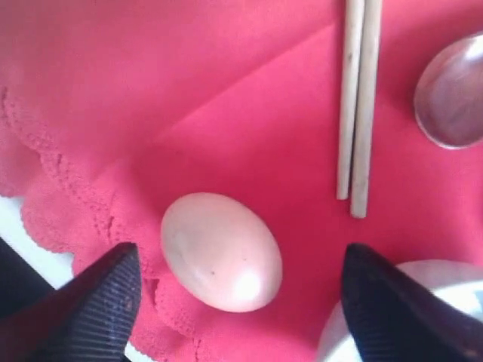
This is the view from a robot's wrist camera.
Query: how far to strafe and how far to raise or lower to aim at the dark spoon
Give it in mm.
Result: right by 83, up by 50
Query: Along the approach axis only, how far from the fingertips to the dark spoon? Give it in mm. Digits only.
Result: 47
